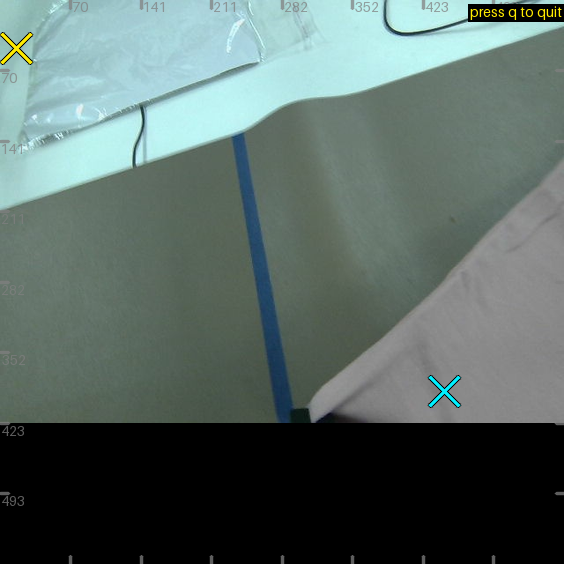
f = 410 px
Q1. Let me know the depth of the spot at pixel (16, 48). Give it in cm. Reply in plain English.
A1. I'd say 67.0 cm.

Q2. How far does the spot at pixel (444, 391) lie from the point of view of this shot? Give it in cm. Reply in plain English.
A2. I'd estimate 20.2 cm.

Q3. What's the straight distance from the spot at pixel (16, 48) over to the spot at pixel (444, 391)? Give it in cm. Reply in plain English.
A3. It comes to 78.5 cm.

